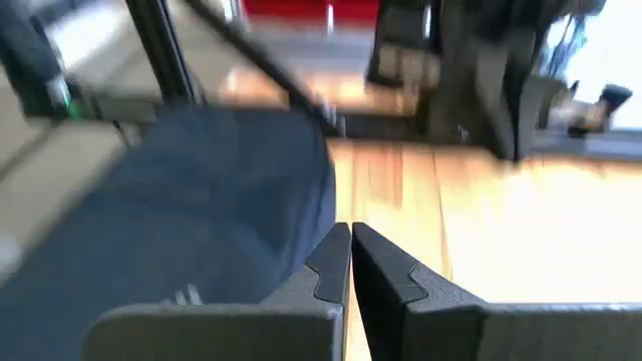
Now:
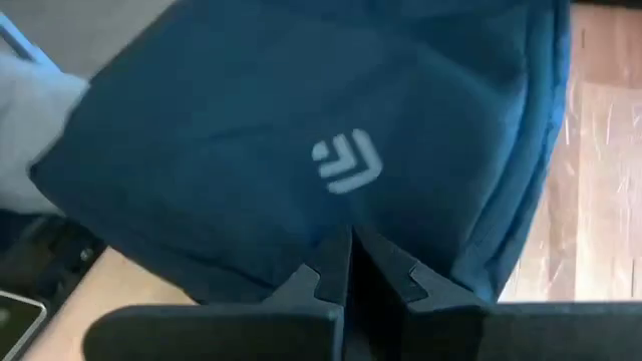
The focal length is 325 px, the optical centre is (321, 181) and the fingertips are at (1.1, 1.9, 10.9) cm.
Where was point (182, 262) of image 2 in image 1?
out of view
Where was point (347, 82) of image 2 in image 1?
[182, 253]
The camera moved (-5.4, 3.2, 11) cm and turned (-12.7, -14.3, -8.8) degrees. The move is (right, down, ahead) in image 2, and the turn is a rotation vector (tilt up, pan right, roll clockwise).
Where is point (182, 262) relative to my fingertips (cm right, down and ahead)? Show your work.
In image 1: out of view, so can't triangulate
Depth ≈ 13.1 cm
Right of the camera = (x - centre x) × depth / focal length = (182 - 321) × 13.1 / 325 = -5.6 cm
Down from the camera = (y - centre y) × depth / focal length = (262 - 181) × 13.1 / 325 = 3.3 cm
Offset = (right, down, depth) - fingertips = (-5.6, 3.3, 13.1) - (1.1, 1.9, 10.9) = (-6.7, 1.4, 2.2) cm
Would closing now pinch that exact spot? no
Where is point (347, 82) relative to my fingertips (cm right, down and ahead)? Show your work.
In image 1: (182, 253)
Lens distortion: small
With the camera's turn undone = (182, 253) rotated by (12.7, 14.3, 8.8) degrees = (269, 163)
Parallax in y = 163 - 82 = 81 px
Pixels from centre = 163 - 181 = -18 px
Depth = (focal length × move down - pixels from centre × move ahead) / parallax = (325 × 3.2 - (-18) × 11) / 81 = (1040 - (-198)) / 81 = 1238 / 81 = 15.3 cm
Right of the camera = (x - centre x) × depth / focal length = (347 - 321) × 15.3 / 325 = 1.2 cm
Down from the camera = (y - centre y) × depth / focal length = (82 - 181) × 15.3 / 325 = -4.7 cm
Offset = (right, down, depth) - fingertips = (1.2, -4.7, 15.3) - (1.1, 1.9, 10.9) = (0.1, -6.6, 4.4) cm
Would closing now pinch that exact spot? no
